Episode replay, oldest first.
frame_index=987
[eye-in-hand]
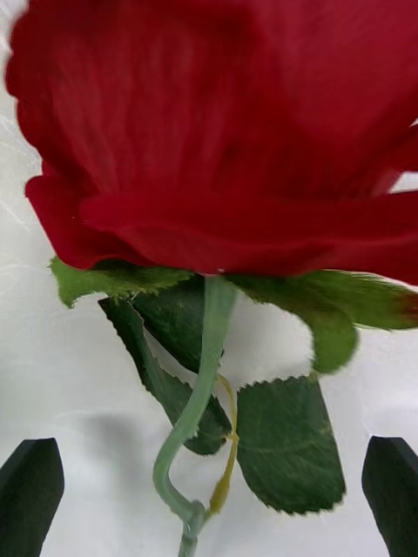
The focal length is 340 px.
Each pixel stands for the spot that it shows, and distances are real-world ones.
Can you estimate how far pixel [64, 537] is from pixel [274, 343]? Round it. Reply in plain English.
The real-world distance between pixel [274, 343] and pixel [64, 537] is approximately 12 cm.

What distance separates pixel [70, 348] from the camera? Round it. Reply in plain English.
Pixel [70, 348] is at a depth of 11 cm.

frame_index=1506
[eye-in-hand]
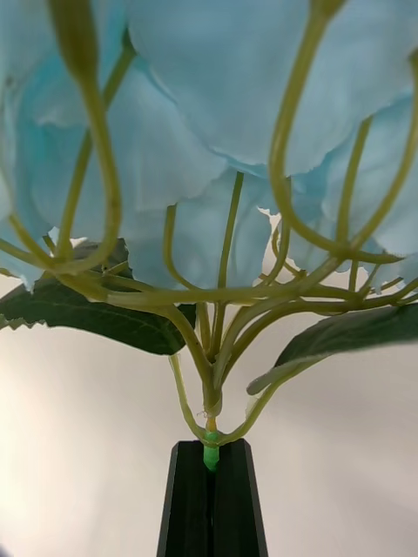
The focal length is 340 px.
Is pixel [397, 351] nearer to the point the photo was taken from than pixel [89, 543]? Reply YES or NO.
YES.

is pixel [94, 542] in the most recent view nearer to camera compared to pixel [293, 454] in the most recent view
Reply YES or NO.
NO.

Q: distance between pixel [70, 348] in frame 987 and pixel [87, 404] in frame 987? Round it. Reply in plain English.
From pixel [70, 348] in frame 987 to pixel [87, 404] in frame 987 it is 2 cm.

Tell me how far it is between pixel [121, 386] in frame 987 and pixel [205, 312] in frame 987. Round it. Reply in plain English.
The direct distance between pixel [121, 386] in frame 987 and pixel [205, 312] in frame 987 works out to 6 cm.

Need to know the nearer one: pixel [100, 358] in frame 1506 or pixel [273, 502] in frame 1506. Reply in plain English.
Between pixel [100, 358] in frame 1506 and pixel [273, 502] in frame 1506, the one more in the foreground is pixel [273, 502] in frame 1506.

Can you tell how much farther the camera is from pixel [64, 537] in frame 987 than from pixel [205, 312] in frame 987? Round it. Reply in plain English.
The range offset of pixel [64, 537] in frame 987 beyond pixel [205, 312] in frame 987 is 6 cm.

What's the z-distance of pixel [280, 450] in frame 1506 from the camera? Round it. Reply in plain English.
Pixel [280, 450] in frame 1506 appears at a camera distance of 22 cm.

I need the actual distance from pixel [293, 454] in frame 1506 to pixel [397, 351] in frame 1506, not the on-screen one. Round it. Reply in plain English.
The estimated distance from pixel [397, 351] in frame 1506 to pixel [293, 454] in frame 1506 is 9 cm.

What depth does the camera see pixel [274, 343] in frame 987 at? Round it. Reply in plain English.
Pixel [274, 343] in frame 987 lies at roughly 11 cm from the camera.

